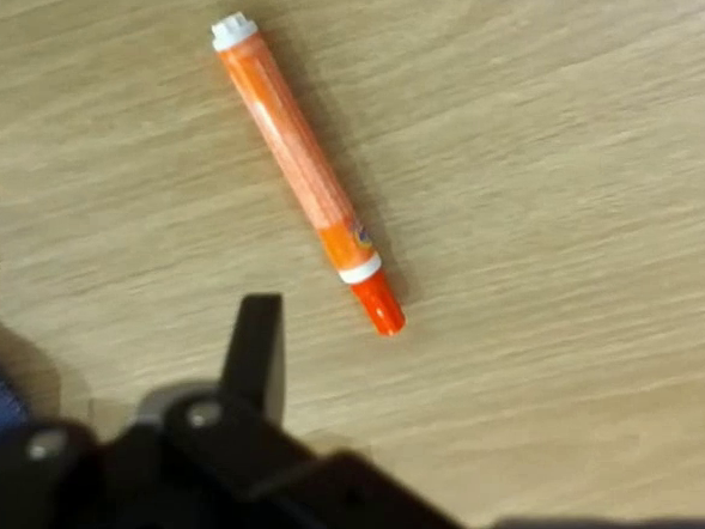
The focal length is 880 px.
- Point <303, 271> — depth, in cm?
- I'd estimate 33.9 centimeters.
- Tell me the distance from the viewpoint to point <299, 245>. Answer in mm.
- About 334 millimeters from the camera.
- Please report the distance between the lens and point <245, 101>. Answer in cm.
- I'd estimate 29.5 centimeters.
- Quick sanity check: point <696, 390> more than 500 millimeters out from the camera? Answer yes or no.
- No
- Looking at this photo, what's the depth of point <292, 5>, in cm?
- 29.6 centimeters or so.
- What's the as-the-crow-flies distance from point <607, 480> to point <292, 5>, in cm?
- Roughly 24.6 centimeters.
